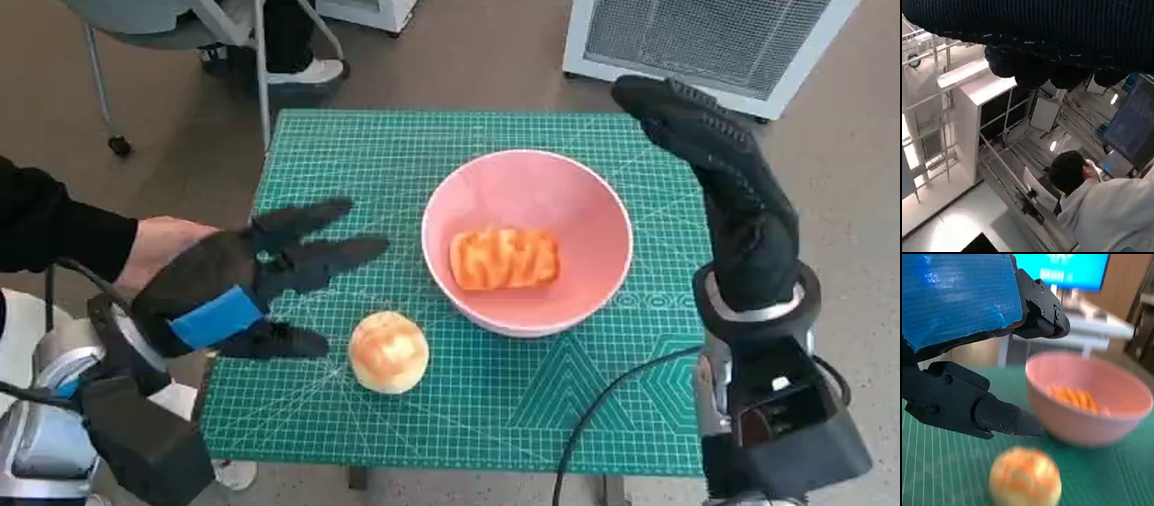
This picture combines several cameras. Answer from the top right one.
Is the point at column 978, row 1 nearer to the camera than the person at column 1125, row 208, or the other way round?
the point at column 978, row 1

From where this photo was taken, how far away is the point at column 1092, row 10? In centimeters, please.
6.1cm

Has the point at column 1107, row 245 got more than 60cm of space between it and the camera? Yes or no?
yes

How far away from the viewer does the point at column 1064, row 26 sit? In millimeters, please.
65mm

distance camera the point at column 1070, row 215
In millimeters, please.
1079mm

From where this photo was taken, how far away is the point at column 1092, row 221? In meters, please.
1.020m

